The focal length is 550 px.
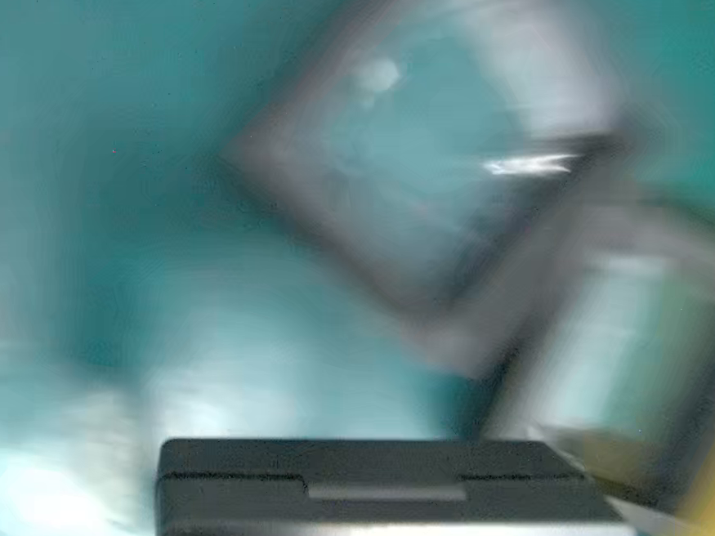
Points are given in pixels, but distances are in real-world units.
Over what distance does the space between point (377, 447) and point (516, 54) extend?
0.10 metres

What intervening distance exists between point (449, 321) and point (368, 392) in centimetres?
2.9

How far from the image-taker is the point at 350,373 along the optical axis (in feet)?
0.48

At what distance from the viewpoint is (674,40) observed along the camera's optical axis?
6.65 inches

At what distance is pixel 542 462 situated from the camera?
100mm

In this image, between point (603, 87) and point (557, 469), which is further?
point (603, 87)

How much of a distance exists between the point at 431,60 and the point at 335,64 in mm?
23

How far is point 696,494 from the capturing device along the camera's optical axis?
0.593 feet

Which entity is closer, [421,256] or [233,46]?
[233,46]

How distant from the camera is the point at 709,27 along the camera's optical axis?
0.566 feet

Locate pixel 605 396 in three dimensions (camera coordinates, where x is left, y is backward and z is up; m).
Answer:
(-0.066, -0.185, -0.035)

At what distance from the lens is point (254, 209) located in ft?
0.42

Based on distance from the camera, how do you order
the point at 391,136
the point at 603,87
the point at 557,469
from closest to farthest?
the point at 557,469
the point at 391,136
the point at 603,87

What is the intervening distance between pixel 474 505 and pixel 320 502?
0.02 meters

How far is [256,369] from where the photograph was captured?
135 millimetres

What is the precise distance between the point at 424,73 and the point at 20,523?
0.14 m

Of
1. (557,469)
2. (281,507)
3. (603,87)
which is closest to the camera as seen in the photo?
(281,507)

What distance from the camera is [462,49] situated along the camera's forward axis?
142 mm

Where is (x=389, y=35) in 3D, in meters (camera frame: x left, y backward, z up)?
(-0.005, -0.134, 0.049)

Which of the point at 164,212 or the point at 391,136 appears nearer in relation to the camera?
the point at 164,212

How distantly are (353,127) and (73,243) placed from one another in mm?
69

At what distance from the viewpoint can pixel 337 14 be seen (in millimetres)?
128

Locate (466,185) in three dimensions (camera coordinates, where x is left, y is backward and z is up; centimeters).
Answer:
(-2.4, -14.9, 1.8)
